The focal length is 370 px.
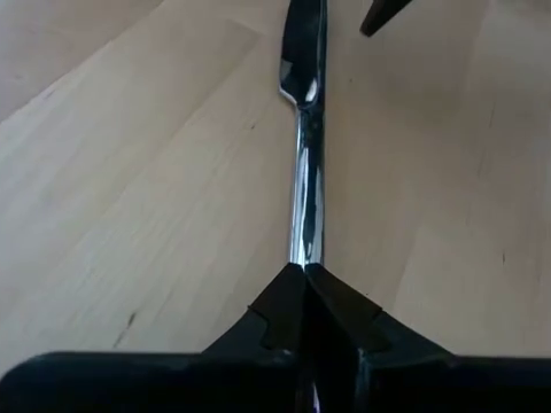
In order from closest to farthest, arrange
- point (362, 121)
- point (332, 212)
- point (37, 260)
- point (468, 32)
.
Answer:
point (37, 260), point (332, 212), point (362, 121), point (468, 32)

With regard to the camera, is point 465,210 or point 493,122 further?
point 493,122

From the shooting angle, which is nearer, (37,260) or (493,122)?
(37,260)

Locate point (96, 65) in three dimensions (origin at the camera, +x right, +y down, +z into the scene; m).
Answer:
(-0.063, -0.049, 0.128)

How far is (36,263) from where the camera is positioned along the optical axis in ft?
0.31

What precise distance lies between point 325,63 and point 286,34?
2.0cm

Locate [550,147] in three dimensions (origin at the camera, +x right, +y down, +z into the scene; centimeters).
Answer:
(11.8, -2.5, 16.3)

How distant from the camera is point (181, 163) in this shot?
11.7cm

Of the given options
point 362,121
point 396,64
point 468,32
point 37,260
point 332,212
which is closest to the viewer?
point 37,260

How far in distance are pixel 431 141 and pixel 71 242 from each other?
0.13 metres

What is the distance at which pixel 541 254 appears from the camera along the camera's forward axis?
135 millimetres

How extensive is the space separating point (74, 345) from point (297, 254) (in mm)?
64

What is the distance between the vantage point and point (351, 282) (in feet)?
0.37

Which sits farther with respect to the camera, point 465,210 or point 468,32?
point 468,32

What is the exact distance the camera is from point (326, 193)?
4.87 inches

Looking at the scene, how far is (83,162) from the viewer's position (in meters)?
0.11

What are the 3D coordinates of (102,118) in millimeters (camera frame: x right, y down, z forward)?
(-56, -29, 119)

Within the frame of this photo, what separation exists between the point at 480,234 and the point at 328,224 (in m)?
0.06

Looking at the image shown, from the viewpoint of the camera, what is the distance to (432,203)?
0.439ft

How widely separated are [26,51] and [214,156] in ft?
0.25

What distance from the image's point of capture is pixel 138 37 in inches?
5.43

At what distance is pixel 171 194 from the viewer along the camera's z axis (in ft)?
0.37

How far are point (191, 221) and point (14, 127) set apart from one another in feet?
0.20
